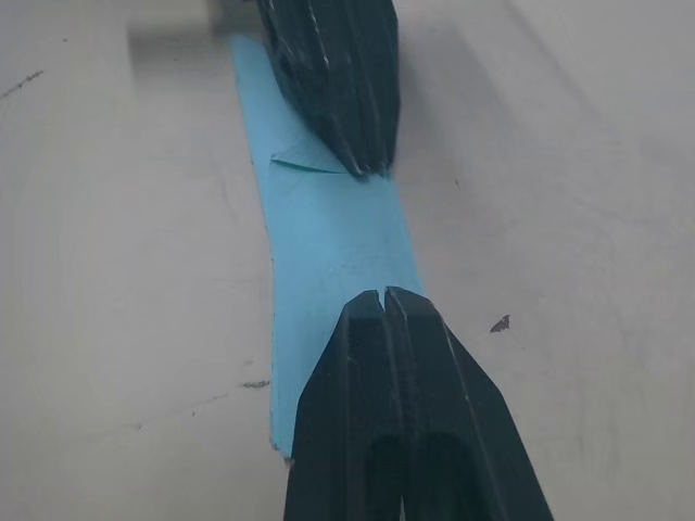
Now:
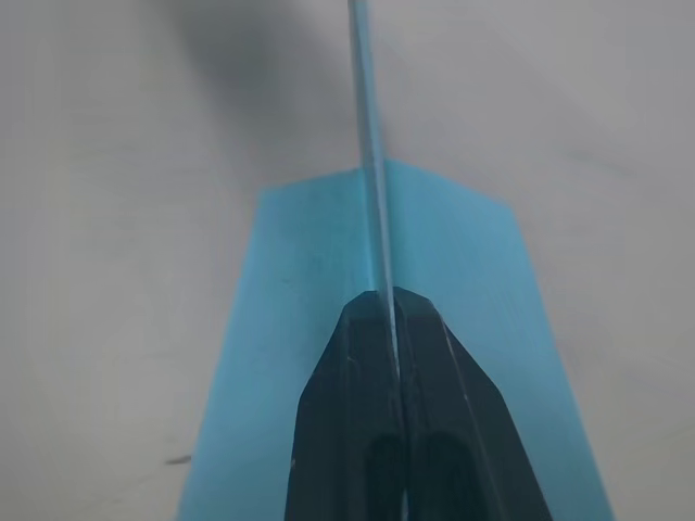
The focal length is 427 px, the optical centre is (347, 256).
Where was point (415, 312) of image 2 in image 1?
on the gripper
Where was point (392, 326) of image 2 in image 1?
on the gripper
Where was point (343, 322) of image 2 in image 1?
on the gripper
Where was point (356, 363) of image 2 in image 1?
on the gripper
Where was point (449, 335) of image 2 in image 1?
on the gripper
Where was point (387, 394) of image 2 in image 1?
on the gripper
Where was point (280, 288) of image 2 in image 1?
hidden
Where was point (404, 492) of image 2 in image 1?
on the gripper
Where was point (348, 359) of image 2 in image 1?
on the gripper
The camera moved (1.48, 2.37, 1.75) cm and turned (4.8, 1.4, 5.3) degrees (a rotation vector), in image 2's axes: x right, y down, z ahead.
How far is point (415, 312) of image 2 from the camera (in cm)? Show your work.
Match in image 1: it moves with the camera, so can't triangulate
Depth: about 7.8 cm
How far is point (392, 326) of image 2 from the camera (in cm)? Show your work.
Match in image 1: it moves with the camera, so can't triangulate
Depth: about 7.8 cm
